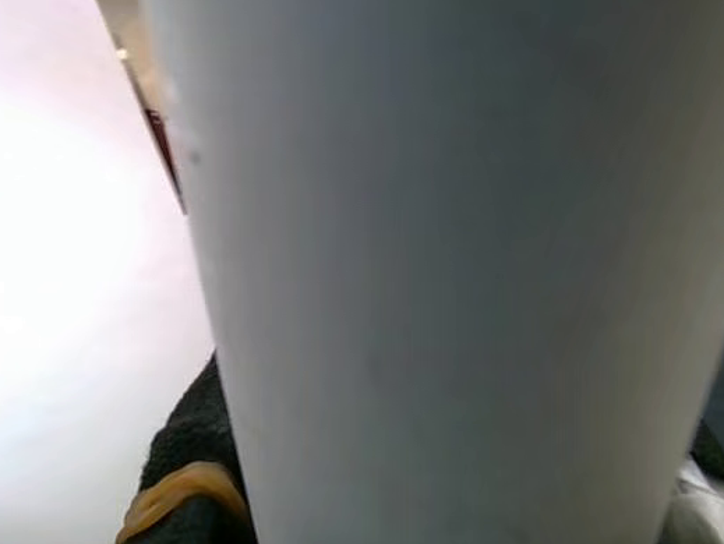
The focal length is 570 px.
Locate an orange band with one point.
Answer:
(175, 497)

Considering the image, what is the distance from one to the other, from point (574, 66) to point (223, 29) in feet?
0.09

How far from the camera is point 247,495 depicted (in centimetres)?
6.3

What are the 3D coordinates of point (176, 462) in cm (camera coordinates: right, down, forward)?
(-2.1, 2.2, 6.5)

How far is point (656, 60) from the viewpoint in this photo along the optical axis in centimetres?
4.0

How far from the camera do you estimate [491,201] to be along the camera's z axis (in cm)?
4.3

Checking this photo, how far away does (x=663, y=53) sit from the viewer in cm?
4.0

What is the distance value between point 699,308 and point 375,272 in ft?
0.10

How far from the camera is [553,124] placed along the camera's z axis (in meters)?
0.04

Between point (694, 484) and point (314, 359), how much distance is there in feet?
0.15

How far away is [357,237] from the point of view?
0.151ft

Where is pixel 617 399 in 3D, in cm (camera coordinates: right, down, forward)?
(2.4, 1.2, 5.3)

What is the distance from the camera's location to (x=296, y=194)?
0.05m

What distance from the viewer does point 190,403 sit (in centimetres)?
7.3
